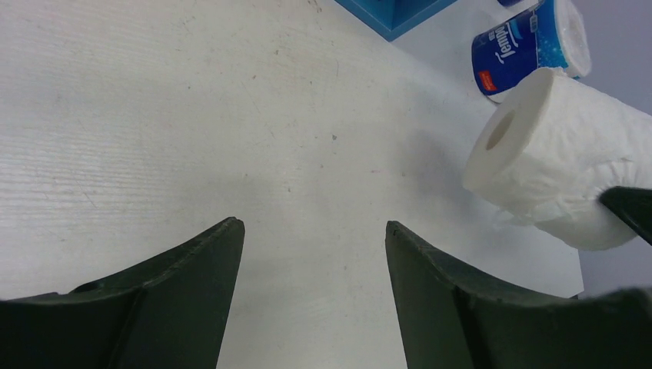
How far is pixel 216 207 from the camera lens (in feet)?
0.742

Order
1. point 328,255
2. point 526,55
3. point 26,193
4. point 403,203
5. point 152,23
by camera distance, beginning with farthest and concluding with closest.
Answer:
point 526,55 → point 403,203 → point 328,255 → point 152,23 → point 26,193

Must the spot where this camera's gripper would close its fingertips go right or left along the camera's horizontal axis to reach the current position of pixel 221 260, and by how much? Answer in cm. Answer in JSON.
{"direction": "left", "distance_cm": 3.2}

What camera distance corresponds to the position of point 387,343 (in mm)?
302

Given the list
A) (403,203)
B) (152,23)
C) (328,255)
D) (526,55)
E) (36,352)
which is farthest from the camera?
(526,55)

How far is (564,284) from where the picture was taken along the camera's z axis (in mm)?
562

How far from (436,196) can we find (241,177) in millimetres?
232

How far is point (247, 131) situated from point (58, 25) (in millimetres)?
123

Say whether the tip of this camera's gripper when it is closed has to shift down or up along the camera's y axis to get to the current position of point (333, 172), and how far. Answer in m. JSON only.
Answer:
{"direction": "up", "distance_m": 0.031}

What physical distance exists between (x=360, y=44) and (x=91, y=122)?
249mm

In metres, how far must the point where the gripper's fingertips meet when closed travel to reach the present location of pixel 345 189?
0.151

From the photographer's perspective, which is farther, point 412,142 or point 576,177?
point 412,142

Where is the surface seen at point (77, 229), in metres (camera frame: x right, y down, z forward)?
(-0.134, 0.022, 0.179)

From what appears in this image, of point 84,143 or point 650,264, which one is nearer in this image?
point 84,143

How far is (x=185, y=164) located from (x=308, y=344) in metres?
0.161

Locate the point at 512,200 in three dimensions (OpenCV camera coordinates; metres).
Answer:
(0.140, 0.009, 0.246)

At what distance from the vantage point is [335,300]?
27.4 cm

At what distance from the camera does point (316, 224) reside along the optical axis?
273 millimetres

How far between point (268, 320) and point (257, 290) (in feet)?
0.075

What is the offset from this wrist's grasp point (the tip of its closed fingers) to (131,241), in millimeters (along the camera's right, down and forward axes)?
(-108, 14, 44)

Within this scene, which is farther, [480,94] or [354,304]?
[480,94]

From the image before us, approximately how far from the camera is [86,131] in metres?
0.188

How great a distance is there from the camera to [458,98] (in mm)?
436

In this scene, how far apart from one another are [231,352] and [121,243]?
3.90 inches

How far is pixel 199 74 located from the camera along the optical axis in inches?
9.13

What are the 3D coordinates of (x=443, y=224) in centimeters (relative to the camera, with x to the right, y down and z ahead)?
(13.5, 4.1, 37.7)

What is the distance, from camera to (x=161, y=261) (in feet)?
0.304
